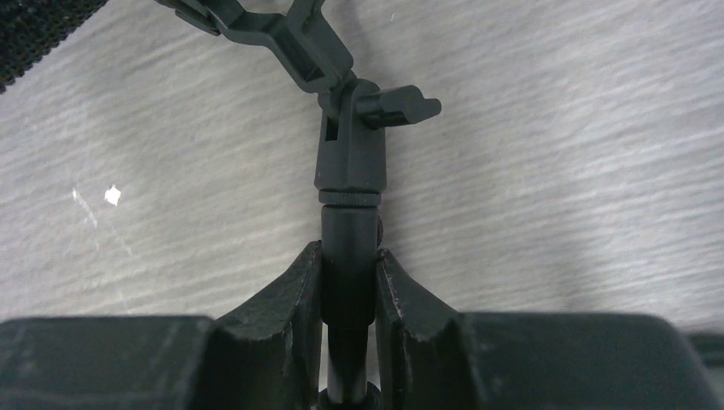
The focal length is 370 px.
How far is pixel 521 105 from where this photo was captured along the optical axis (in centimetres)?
13.0

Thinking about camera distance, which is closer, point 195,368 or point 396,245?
point 195,368

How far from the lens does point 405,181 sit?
0.142 meters

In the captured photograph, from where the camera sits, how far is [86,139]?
6.25 inches

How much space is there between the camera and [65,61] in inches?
5.98

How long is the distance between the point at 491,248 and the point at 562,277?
0.096ft

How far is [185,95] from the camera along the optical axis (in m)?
0.147

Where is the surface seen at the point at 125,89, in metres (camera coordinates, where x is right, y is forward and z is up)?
(-0.096, 0.151, 0.050)

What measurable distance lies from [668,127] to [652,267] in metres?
0.051

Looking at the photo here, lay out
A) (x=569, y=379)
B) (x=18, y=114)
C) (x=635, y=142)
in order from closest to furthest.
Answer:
(x=569, y=379)
(x=635, y=142)
(x=18, y=114)

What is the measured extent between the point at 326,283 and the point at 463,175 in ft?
0.210

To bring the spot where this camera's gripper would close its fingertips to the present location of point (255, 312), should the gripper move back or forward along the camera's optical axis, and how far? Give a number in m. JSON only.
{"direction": "back", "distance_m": 0.068}

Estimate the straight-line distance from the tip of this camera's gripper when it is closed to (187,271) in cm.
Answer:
7.7

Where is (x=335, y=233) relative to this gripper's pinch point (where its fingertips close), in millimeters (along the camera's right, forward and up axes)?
(-4, -28, 10)

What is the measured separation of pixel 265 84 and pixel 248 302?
8.8cm

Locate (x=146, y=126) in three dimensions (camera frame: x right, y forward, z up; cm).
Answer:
(-8.8, 15.3, 3.5)

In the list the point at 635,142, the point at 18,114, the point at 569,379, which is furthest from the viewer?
the point at 18,114

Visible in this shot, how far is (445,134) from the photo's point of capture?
0.446 feet

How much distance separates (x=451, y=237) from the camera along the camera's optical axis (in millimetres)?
145

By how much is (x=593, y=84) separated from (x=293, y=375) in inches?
5.15

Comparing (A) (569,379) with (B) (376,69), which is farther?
(B) (376,69)

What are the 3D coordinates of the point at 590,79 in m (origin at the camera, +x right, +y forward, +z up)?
(0.079, 0.125, 0.044)

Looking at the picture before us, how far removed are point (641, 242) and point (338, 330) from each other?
0.377 feet

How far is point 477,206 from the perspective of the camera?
140mm

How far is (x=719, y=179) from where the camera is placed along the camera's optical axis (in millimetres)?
126

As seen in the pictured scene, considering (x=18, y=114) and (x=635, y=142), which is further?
(x=18, y=114)

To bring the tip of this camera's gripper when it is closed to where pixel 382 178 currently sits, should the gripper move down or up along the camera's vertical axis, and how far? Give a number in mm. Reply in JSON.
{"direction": "up", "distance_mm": 28}
